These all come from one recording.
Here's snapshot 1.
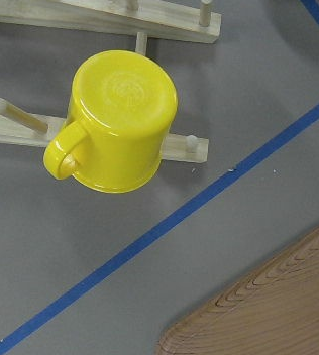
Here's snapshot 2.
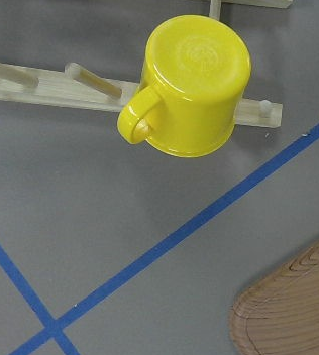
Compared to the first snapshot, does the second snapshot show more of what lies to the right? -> no
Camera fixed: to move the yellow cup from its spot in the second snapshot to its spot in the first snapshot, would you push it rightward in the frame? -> no
